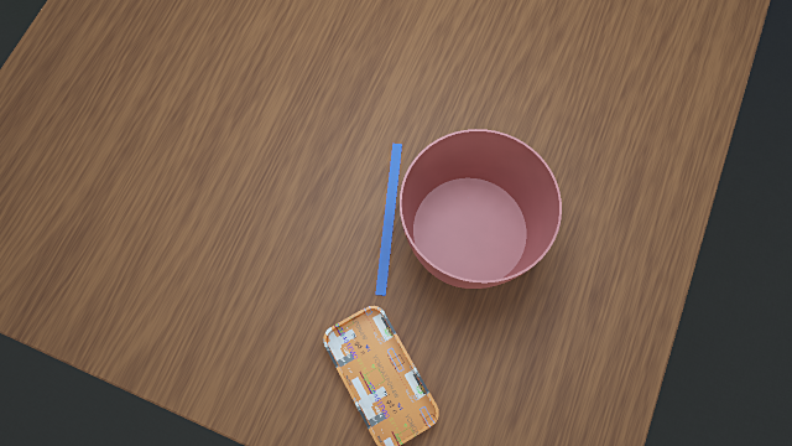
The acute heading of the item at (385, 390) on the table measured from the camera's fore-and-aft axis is 28 deg.
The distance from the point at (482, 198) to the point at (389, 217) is 9.8cm.
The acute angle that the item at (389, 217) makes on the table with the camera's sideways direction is 84 deg.
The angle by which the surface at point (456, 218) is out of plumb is 90 deg.
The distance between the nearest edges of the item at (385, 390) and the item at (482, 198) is 5.8cm.
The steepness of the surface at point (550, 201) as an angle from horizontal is 85 deg.
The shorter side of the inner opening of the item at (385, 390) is 6.0cm.
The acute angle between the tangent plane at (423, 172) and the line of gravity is 8 deg.
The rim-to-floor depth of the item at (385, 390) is 1.2cm.
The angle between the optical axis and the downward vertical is 17 deg.
